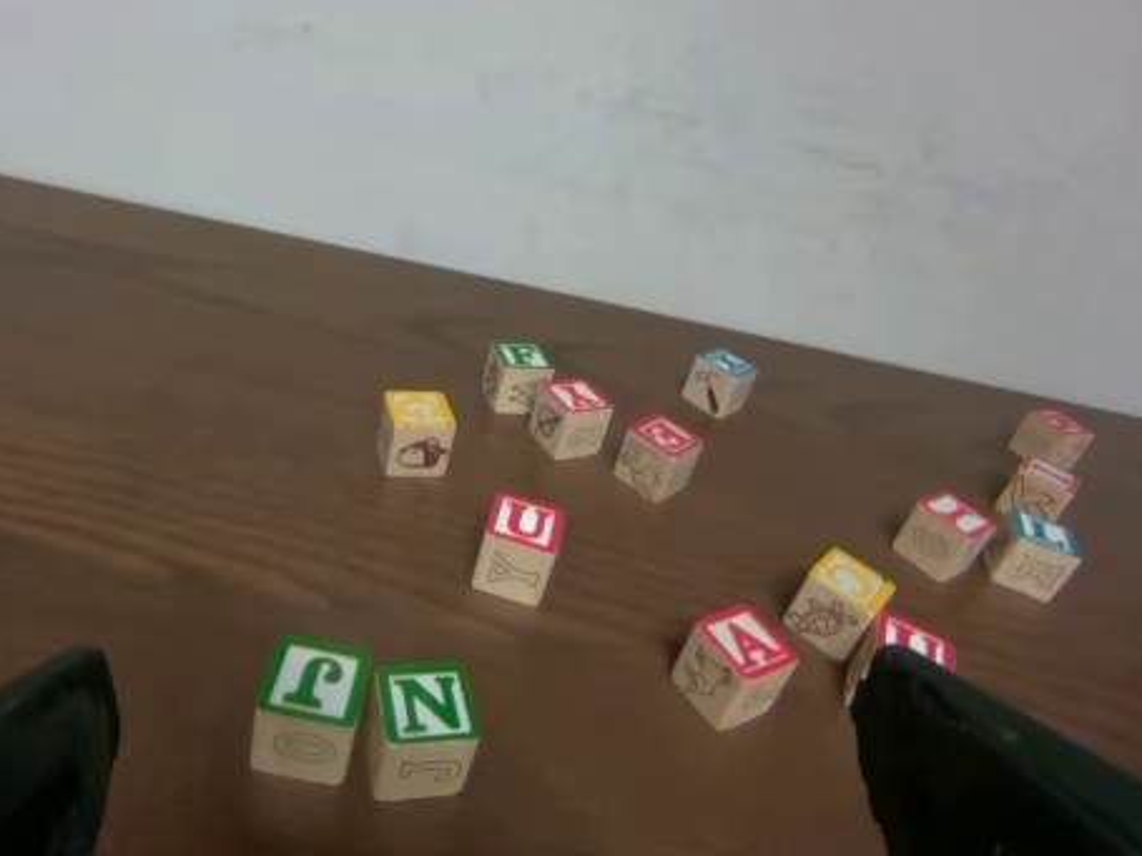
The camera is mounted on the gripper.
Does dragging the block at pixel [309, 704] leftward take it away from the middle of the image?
yes

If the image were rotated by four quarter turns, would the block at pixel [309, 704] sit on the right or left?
left

